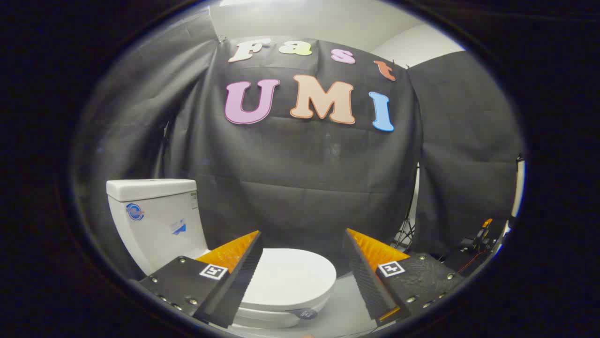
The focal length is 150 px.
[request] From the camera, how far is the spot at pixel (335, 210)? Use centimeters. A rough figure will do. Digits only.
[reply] 68
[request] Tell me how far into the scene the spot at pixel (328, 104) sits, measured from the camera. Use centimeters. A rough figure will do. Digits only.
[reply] 69
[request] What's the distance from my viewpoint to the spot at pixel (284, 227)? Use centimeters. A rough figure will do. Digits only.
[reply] 65
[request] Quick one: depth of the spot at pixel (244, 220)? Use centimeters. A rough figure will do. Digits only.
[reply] 63
